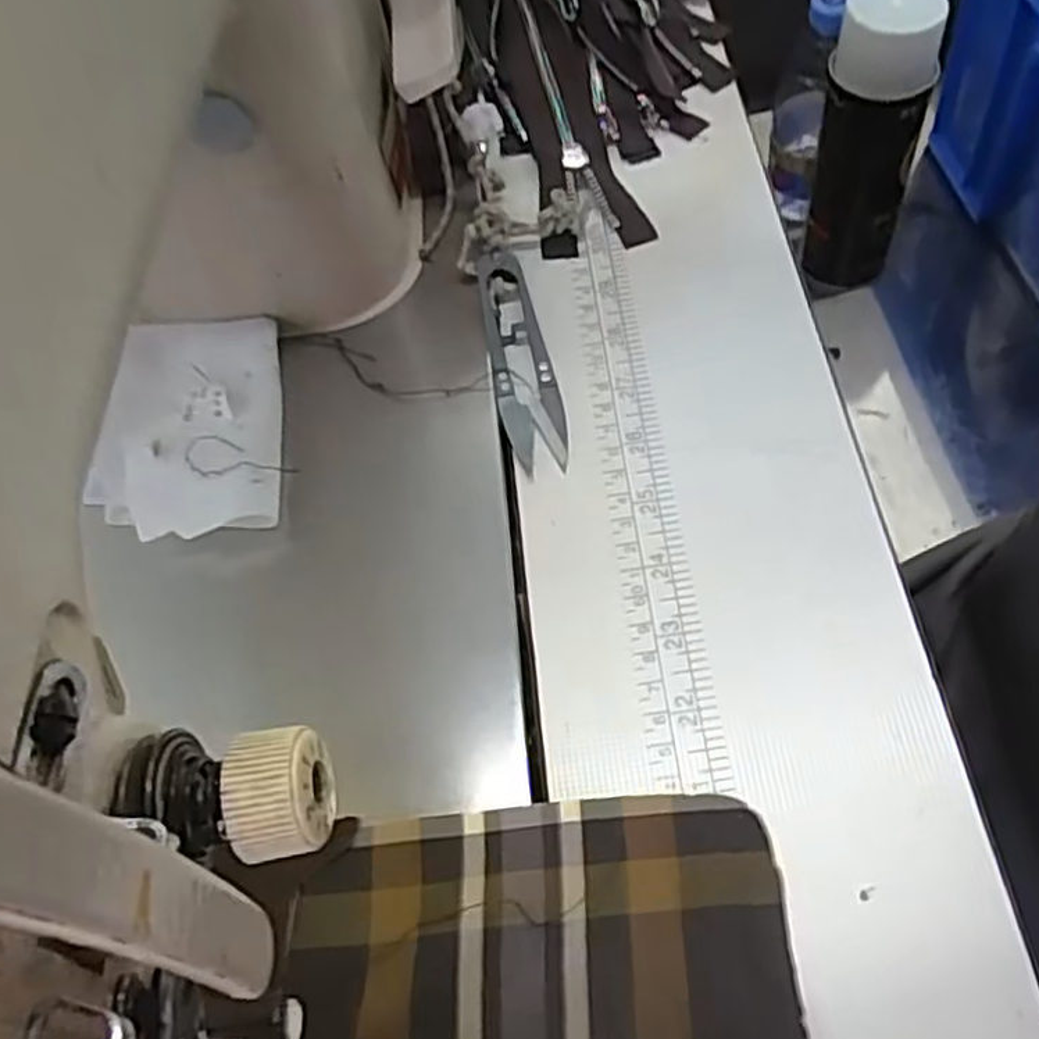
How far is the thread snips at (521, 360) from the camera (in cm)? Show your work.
Edges: (483, 252), (532, 472)
Actual span ≈ 8.4 cm
Span in the image = √((532 − 483)² + (472 − 252)²) = 225 px
Focal length ≈ 930 px
Distance = focal length × actual span / span in the image = 930 × 8.4 / 225 = 34.7 cm
